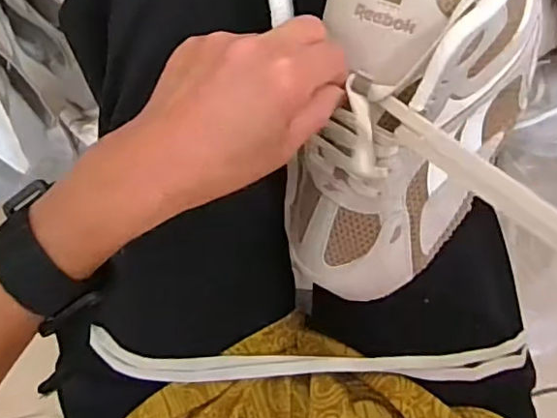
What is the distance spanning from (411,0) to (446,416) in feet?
0.832

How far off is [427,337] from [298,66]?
0.797 ft

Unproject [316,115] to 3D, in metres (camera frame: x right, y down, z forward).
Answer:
(0.019, -0.046, 0.292)

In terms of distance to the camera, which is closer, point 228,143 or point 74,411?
point 228,143

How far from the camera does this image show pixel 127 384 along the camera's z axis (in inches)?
18.03

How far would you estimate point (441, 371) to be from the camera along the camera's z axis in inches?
15.13

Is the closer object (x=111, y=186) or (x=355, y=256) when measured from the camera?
(x=111, y=186)

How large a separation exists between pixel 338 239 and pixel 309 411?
0.116m

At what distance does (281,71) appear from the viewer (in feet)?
0.866

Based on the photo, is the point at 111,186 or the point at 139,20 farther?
the point at 139,20

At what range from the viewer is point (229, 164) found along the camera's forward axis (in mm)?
263

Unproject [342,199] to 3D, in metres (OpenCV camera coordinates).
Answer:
(0.037, -0.005, 0.348)

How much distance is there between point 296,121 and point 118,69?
121 mm

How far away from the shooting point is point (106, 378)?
456mm

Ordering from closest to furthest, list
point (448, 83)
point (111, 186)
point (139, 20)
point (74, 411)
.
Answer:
point (111, 186) < point (448, 83) < point (139, 20) < point (74, 411)

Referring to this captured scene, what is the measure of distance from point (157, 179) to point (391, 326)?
23.8 centimetres

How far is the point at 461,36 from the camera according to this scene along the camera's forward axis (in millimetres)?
261

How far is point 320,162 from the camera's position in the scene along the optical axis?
0.350 m

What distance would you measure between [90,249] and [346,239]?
0.522ft

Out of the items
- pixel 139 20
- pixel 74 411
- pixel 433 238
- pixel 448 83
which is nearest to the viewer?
pixel 448 83

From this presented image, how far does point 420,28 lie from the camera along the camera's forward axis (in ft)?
0.958

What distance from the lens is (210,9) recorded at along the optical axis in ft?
1.053

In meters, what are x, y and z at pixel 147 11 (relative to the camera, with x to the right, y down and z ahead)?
(-0.070, -0.106, 0.319)
